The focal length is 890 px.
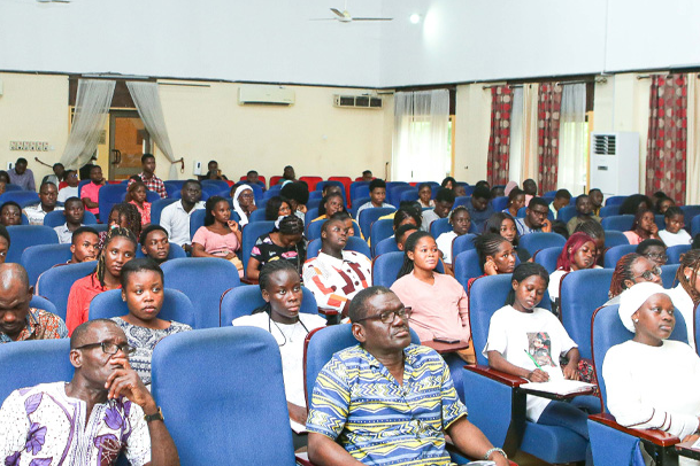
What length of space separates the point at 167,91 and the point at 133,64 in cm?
79

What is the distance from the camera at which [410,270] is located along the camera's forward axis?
5.75 meters

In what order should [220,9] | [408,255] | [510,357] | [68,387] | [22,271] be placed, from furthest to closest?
1. [220,9]
2. [408,255]
3. [510,357]
4. [22,271]
5. [68,387]

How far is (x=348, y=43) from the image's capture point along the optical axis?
1794cm

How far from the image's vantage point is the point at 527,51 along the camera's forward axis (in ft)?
46.9

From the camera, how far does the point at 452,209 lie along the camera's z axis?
9.48 m

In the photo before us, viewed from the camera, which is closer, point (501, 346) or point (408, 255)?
point (501, 346)

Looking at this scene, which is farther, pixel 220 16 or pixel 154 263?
pixel 220 16

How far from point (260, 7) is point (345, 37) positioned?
1.92 meters

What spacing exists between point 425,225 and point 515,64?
19.3 ft

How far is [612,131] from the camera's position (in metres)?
12.9

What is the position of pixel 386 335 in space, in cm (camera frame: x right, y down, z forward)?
(13, 38, 332)

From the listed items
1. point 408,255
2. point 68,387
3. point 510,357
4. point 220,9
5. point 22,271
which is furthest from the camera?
point 220,9

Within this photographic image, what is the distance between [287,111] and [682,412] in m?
14.3

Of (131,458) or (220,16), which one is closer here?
(131,458)

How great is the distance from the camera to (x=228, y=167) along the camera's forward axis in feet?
56.3

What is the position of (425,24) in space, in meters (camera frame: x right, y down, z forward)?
(1.42, -3.91, 16.56)

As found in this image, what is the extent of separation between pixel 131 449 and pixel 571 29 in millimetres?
11914

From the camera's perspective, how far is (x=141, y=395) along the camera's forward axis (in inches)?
112

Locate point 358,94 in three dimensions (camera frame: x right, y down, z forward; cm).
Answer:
(16, -286, 1820)

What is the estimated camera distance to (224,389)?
3.31 meters

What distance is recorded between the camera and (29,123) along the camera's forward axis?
50.3ft

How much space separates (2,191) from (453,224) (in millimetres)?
5982
